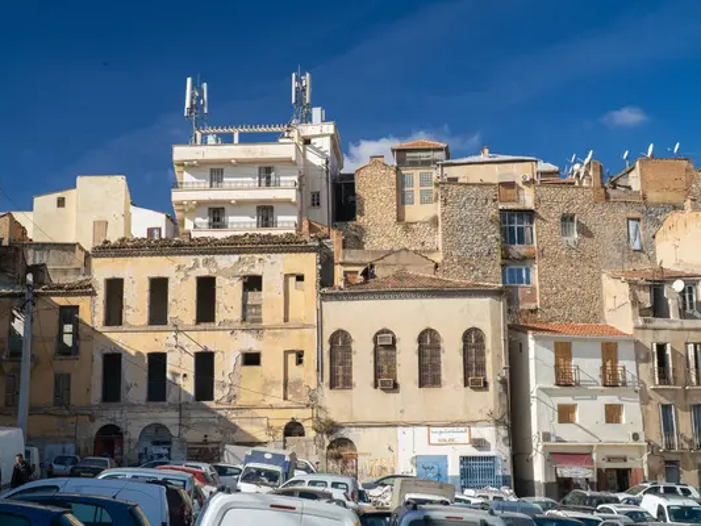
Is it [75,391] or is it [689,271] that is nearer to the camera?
[75,391]

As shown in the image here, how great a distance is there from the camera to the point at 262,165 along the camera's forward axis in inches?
2569

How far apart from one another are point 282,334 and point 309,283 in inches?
105

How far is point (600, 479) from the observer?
1710 inches

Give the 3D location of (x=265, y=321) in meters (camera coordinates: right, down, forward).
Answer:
(-3.87, 2.65, 43.73)

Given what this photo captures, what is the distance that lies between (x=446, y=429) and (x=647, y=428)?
9975 millimetres

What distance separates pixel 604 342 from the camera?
147ft

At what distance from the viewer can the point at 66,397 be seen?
43.3 meters

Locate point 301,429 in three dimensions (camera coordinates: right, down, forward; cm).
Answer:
(-216, 738, 4288)

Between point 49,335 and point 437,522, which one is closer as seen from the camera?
point 437,522

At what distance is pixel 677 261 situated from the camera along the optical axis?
54.7 m

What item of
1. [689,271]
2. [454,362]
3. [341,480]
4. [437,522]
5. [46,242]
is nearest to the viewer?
[437,522]

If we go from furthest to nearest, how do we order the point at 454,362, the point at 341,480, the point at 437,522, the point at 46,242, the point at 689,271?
the point at 46,242
the point at 689,271
the point at 454,362
the point at 341,480
the point at 437,522

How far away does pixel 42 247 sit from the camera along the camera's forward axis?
198 ft

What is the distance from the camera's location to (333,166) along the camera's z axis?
70.7 m

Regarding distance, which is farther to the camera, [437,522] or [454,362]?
[454,362]

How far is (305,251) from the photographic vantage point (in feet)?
146

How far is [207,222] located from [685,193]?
3166 cm

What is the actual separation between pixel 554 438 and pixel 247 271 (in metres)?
15.7

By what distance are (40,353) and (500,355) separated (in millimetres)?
20670

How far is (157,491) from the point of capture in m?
14.7

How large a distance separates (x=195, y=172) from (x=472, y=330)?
95.9 feet

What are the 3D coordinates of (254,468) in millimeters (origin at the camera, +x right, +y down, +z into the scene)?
(-2926, 6271, 29433)
